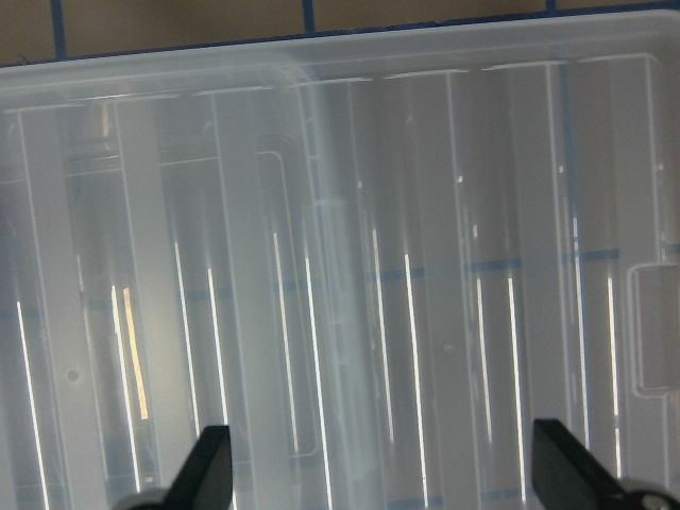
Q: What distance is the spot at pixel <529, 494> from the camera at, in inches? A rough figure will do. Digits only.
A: 12
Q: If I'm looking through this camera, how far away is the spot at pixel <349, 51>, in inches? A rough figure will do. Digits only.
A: 12
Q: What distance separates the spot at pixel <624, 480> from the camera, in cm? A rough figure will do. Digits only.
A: 31
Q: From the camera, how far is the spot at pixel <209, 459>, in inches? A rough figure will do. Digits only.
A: 5
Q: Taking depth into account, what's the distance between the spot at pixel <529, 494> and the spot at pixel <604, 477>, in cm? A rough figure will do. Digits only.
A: 24
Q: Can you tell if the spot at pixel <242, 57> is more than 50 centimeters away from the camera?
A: No.
